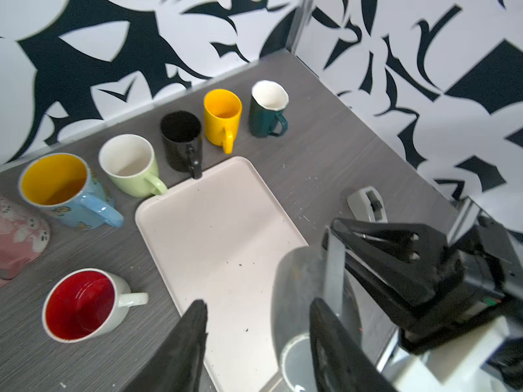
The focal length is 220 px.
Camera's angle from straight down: 28°
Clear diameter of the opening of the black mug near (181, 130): 0.073 meters
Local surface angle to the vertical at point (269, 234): 88°
